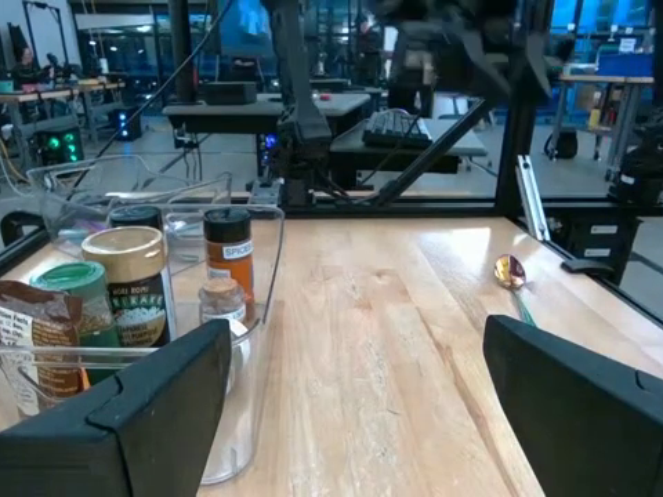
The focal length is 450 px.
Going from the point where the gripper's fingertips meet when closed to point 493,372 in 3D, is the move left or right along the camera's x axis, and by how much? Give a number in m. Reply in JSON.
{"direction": "right", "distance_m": 0.031}

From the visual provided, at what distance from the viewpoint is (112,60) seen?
4.708 m

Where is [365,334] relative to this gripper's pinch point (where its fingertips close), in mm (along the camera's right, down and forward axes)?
(26, 63, 320)

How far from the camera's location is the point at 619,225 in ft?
2.593

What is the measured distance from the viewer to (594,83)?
4.452 meters

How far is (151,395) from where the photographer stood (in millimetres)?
66

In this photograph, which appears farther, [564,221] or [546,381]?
[564,221]

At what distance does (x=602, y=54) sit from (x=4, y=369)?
497.8cm

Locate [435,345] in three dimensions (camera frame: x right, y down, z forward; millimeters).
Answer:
(95, 90, 414)

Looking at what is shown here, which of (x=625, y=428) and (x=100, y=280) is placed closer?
(x=625, y=428)

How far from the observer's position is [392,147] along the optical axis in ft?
3.280

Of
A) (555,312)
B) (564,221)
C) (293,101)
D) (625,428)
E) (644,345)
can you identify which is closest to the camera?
(625,428)

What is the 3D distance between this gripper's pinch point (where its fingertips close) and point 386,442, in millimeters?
229

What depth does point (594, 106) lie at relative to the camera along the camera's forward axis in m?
4.762

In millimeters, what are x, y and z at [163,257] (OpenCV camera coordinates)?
(-133, 7, 348)

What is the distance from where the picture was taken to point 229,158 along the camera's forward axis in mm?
1208

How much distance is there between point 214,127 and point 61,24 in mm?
4544

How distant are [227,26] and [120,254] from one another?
0.968 meters

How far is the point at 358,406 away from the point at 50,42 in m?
5.535

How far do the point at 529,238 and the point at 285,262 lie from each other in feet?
1.217

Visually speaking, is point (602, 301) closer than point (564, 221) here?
Yes

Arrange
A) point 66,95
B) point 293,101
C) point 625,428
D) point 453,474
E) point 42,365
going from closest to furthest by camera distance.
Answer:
point 625,428, point 42,365, point 453,474, point 293,101, point 66,95

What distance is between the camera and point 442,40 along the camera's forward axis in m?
0.431

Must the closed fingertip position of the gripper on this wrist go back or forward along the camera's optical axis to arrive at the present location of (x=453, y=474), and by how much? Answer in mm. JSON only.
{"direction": "forward", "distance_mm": 173}

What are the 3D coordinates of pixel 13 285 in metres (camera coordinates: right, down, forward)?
(-0.177, 0.020, 0.238)

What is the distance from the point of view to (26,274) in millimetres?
529

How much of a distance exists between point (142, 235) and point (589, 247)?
0.752 meters
